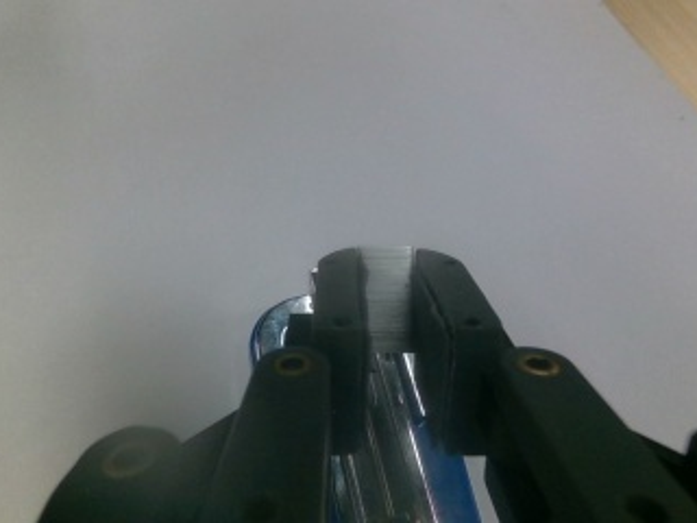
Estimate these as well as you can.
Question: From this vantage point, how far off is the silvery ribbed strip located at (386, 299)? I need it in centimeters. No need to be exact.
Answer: about 10 cm

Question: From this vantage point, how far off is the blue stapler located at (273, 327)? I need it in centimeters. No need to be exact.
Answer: about 14 cm

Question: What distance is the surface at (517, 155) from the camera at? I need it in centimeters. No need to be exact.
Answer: about 21 cm

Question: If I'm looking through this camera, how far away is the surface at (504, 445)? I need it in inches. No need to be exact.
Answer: about 3 in

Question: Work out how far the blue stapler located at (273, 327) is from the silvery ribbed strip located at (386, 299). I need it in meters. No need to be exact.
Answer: about 0.06 m

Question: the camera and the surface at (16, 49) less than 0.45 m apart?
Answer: yes

